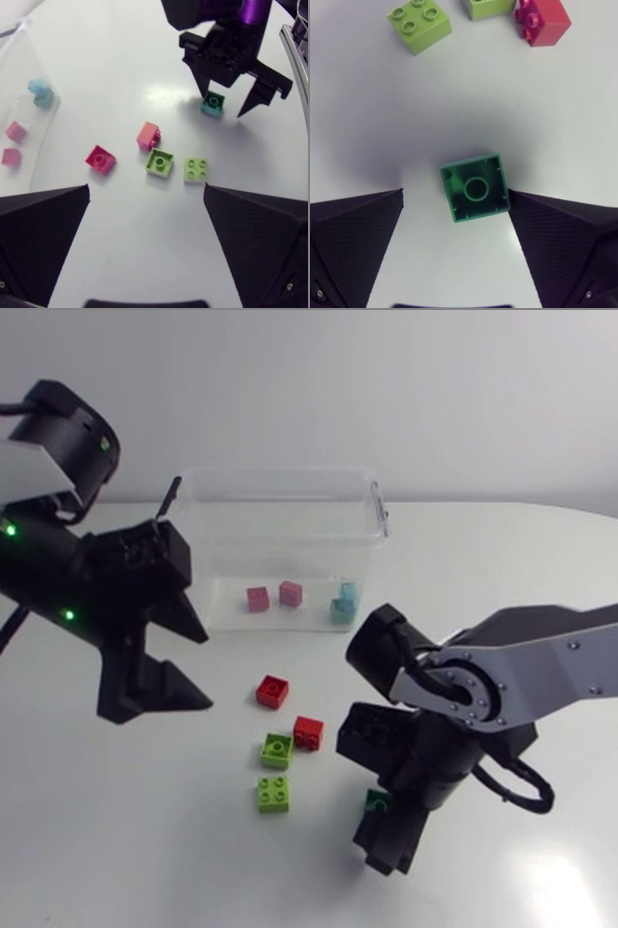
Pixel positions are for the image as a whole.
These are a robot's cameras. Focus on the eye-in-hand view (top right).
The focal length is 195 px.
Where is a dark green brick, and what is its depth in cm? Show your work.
Pixel: (475, 187)
Edge pixels: (469, 160), (482, 216)
Span in the image = √((482 − 469)² + (216 − 160)²) = 57 px
Real span ≈ 3.2 cm
Depth = focal length × real span ÷ span in the image = 195 × 3.2 ÷ 57 = 10.9 cm
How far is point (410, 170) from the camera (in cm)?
12.4
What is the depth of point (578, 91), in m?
0.114
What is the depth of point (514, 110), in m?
0.118
